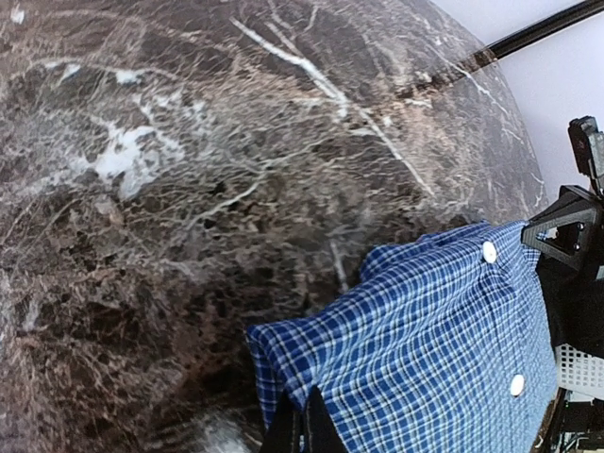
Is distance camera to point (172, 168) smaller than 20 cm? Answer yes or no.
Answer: yes
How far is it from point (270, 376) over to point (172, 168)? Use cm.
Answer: approximately 8.0 cm
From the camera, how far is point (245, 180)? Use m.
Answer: approximately 0.128 m
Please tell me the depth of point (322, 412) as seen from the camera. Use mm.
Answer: approximately 73 mm
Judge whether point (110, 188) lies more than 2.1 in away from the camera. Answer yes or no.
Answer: yes
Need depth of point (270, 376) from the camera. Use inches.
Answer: approximately 3.9 in
